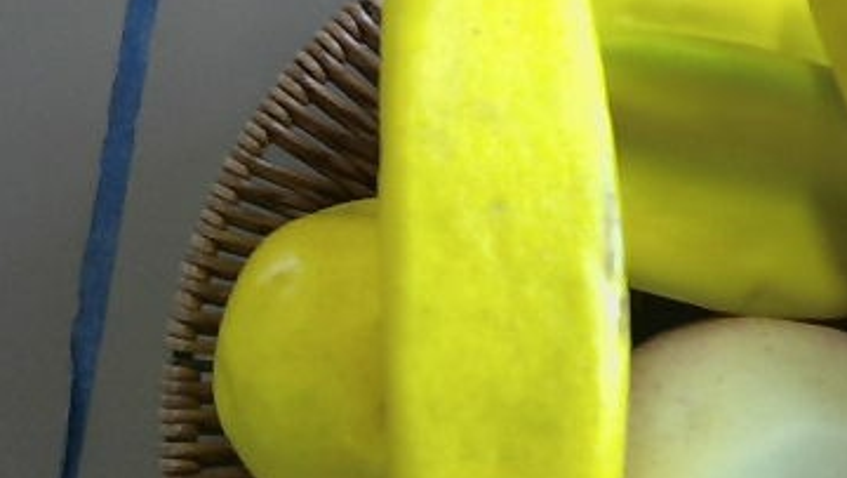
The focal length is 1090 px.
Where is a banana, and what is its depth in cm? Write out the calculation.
Pixel: (507, 300)
Endpoints: (382, 235), (620, 231)
Size in pixels = sqrt((620 - 382)^2 + (235 - 231)^2) = 238 px
Actual size: about 3.6 cm
Depth = focal length * actual size / size in pixels = 1090 * 3.6 / 238 = 16.5 cm
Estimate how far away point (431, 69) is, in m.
0.173
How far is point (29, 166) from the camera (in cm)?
32.0
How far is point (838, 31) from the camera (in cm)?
18.1
